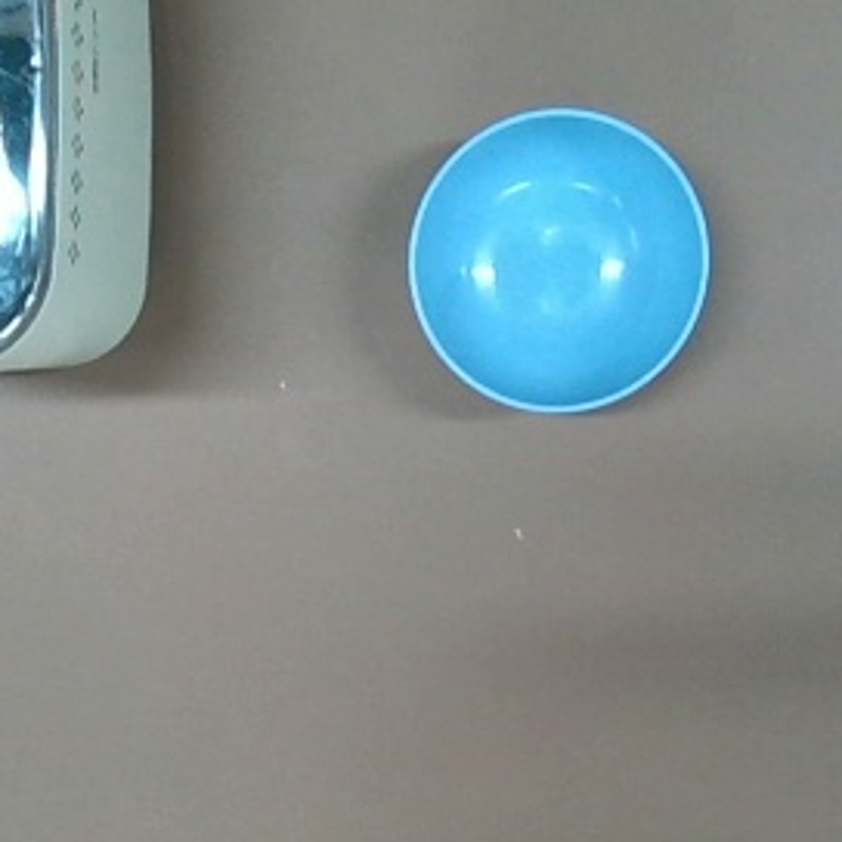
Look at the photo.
Query: Let's figure out how wide the blue bowl is.
Result: 13.7 cm
